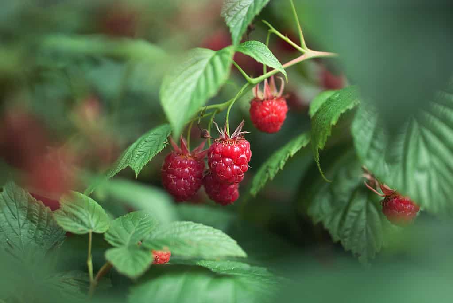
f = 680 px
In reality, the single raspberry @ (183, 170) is 17 millimetres wide.
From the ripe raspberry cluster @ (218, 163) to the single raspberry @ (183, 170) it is 22 millimetres.
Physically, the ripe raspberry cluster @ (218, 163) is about 39 millimetres in length.
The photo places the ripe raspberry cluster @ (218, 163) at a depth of 272 millimetres.
